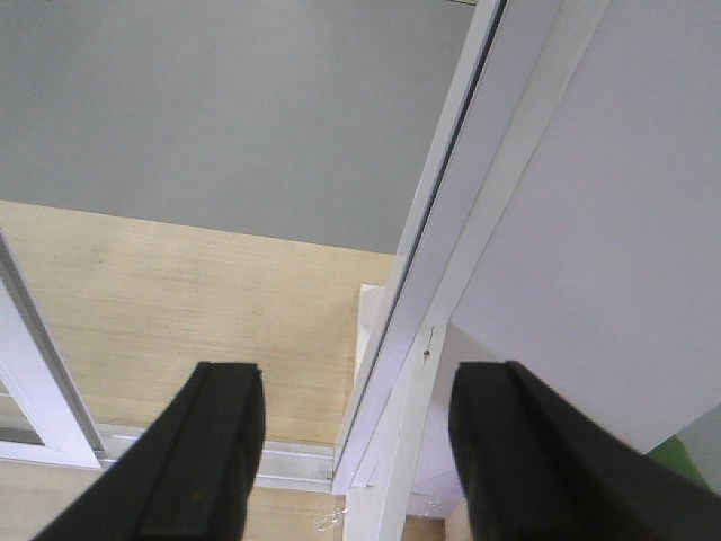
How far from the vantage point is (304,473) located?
0.997 meters

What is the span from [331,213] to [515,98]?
1125mm

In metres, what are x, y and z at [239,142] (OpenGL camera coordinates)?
(-0.357, 0.324, -1.644)

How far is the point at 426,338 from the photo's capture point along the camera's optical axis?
1.969ft

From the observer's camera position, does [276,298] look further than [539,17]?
Yes

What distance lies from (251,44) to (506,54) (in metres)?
1.900

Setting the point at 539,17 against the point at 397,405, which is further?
the point at 397,405

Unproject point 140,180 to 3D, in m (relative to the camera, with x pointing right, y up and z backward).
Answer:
(-0.573, 0.187, -1.459)

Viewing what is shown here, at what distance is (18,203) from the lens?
53.20 inches

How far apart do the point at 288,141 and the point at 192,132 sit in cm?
28.1

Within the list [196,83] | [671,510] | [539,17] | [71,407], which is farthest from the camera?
[196,83]

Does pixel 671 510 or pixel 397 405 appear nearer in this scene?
pixel 671 510

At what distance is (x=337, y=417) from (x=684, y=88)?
2.906 feet

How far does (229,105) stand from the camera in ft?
5.779

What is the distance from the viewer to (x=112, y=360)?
1.108m

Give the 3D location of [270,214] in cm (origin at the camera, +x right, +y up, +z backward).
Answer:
(-23.4, 9.9, -145.4)

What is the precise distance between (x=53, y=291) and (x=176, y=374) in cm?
34.4

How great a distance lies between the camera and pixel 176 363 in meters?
1.124

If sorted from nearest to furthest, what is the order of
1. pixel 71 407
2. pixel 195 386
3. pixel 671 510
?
pixel 671 510, pixel 195 386, pixel 71 407

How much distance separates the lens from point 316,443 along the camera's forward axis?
1.063 metres

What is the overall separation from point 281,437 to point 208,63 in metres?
1.350

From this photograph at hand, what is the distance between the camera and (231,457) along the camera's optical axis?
0.305ft

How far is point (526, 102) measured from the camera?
39.2 centimetres
